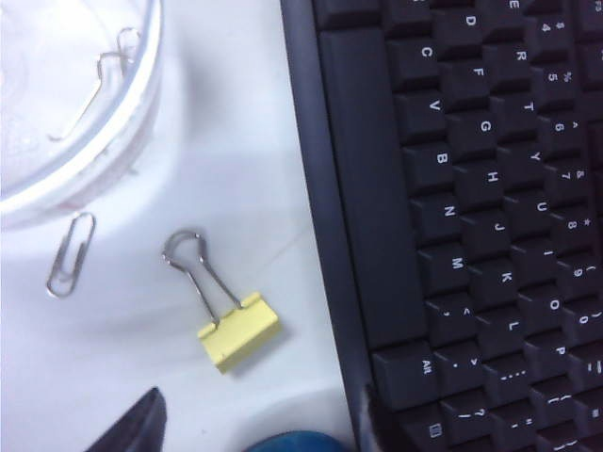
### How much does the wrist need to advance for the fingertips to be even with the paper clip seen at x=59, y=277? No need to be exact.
4 cm

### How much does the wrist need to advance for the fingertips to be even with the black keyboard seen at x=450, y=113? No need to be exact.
9 cm

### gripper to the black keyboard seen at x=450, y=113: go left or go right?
right

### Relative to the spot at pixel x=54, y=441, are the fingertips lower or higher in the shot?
higher

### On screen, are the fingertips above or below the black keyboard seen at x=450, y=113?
below

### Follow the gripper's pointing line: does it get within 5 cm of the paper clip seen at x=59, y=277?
no

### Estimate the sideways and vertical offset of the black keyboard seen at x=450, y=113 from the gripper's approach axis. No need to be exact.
right: 6 cm / up: 3 cm

